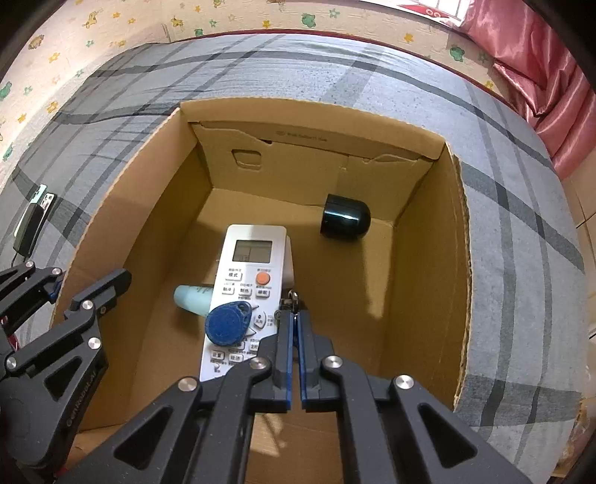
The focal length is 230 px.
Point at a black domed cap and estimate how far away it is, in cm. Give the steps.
Position in the image: (344, 221)
Endpoints: (342, 239), (350, 198)
Apparent size = sqrt((350 - 342)**2 + (239 - 198)**2) = 42 px
True size ~ 3.6 cm
Distance = focal length * true size / apparent size = 230 * 3.6 / 42 = 19.7 cm
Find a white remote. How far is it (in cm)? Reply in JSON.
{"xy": [247, 282], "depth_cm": 15.1}
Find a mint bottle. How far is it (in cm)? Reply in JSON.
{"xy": [194, 299], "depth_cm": 16.8}
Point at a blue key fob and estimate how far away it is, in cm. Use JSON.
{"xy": [227, 322], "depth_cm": 13.0}
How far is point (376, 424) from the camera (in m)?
0.05
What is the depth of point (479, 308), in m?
0.18
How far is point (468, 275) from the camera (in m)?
0.08
